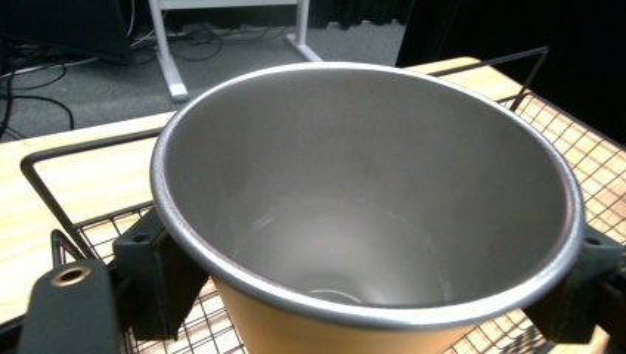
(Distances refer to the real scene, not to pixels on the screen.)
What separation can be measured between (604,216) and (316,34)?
1.987m

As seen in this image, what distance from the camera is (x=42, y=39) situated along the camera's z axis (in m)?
1.382

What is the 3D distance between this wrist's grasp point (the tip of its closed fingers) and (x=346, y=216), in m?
0.009

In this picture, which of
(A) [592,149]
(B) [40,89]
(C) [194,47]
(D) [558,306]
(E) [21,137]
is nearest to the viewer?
(D) [558,306]

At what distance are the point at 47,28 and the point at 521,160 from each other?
181.0cm

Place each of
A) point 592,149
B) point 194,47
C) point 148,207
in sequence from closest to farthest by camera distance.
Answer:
point 148,207
point 592,149
point 194,47

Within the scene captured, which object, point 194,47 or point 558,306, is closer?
point 558,306

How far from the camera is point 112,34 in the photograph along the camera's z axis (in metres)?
1.269

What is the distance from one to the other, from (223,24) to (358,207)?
215.5 cm

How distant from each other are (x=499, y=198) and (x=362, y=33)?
229.6 centimetres

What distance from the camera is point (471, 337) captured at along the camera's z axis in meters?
0.210

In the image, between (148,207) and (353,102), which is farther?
(148,207)

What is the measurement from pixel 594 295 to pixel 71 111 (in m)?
1.626

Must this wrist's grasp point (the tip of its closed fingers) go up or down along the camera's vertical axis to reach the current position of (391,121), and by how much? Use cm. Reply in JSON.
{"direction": "up", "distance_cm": 2.3}

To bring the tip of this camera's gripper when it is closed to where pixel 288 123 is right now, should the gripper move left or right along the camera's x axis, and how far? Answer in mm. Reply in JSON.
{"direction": "left", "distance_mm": 17}

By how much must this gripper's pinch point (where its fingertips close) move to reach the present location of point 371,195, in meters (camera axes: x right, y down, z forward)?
(0.010, 0.000, -0.003)

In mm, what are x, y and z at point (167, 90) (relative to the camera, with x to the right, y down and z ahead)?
(-659, -393, 1456)

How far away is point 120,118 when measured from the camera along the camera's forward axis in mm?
1290

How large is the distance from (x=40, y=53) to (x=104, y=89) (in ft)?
1.506

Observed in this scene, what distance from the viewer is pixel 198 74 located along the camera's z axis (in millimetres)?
1540

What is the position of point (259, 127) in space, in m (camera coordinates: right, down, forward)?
(-0.014, -0.013, 0.088)

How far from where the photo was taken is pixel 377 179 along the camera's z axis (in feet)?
0.343

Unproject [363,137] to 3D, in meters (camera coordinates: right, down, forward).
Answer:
(0.016, -0.012, 0.098)

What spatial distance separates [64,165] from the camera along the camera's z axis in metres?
0.266

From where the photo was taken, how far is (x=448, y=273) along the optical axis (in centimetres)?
9.1

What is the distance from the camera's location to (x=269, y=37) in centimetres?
191.1

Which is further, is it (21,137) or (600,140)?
(21,137)
